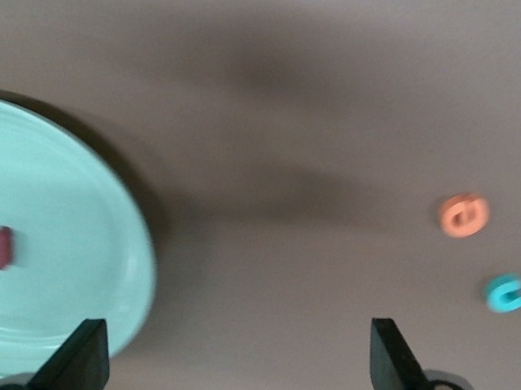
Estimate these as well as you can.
the green plate at (70, 212) position wrt fingertips	Left: 10.8 centimeters, up: 2.2 centimeters and forward: 10.2 centimeters.
